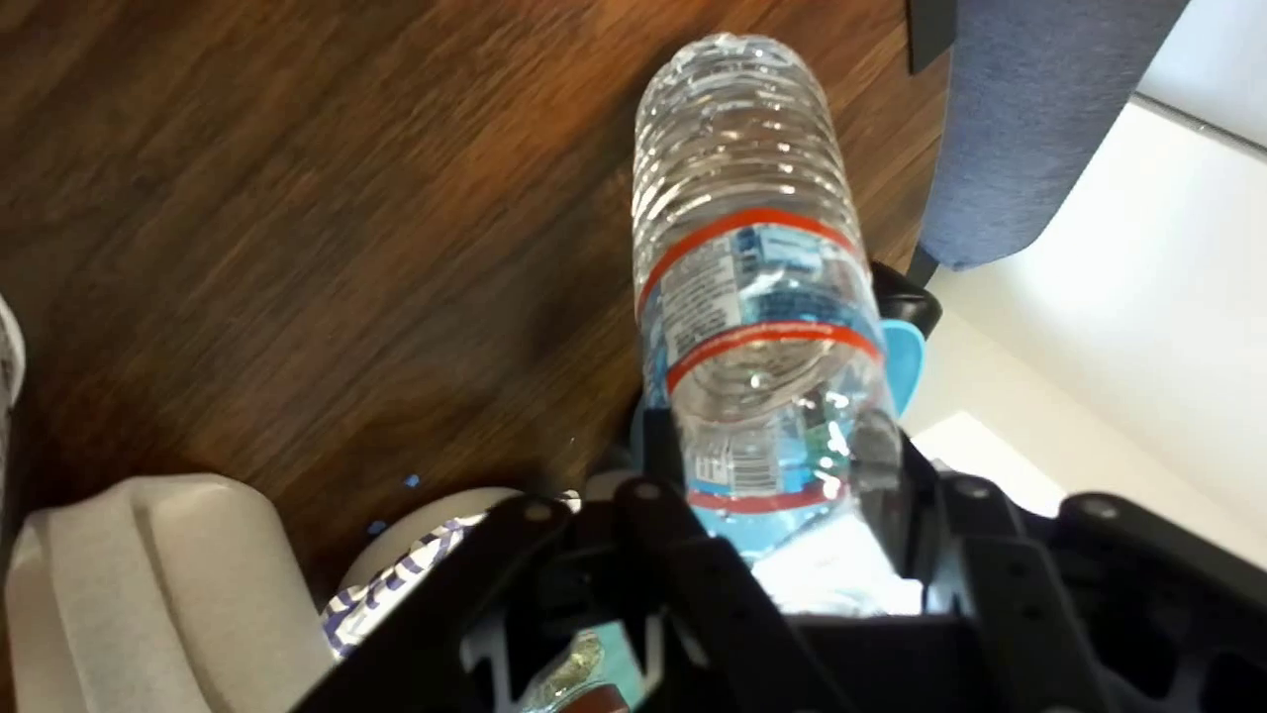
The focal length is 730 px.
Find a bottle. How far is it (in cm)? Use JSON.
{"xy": [758, 320], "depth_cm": 16.0}
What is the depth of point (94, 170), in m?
0.167
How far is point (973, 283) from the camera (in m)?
1.598
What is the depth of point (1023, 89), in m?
1.259
